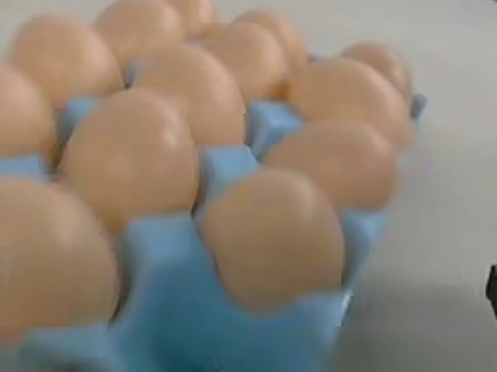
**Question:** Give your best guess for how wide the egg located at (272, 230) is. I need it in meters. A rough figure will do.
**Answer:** around 0.04 m

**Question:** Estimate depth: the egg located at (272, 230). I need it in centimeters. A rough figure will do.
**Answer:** around 19 cm

